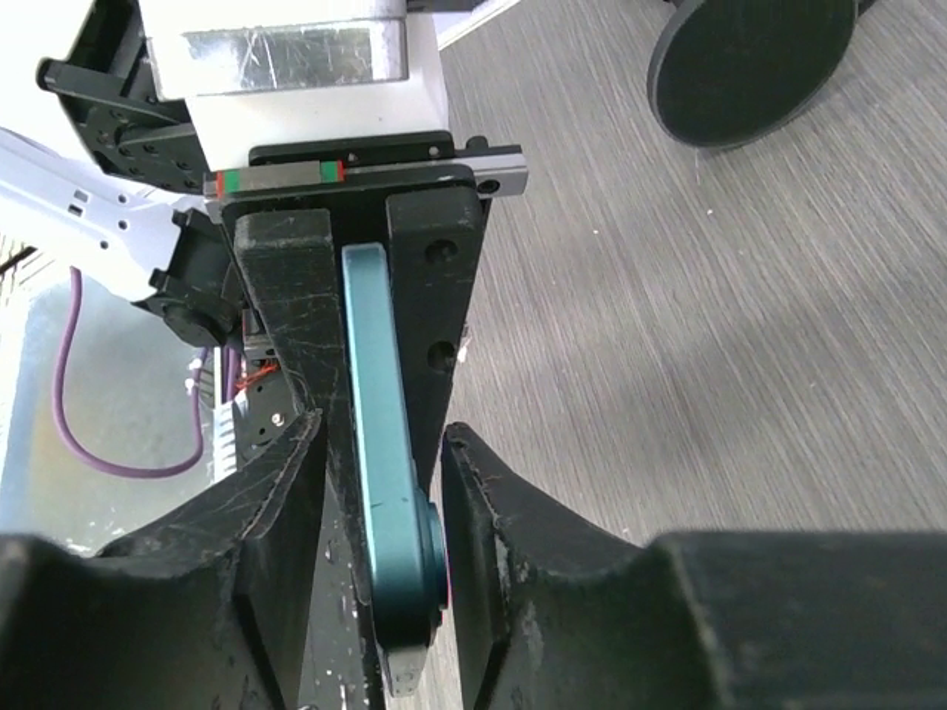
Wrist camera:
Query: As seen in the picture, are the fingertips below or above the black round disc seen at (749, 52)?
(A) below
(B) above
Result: A
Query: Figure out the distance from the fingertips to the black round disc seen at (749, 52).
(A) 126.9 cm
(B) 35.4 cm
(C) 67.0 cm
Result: B
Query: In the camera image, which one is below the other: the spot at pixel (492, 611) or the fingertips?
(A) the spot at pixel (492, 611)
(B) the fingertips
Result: A
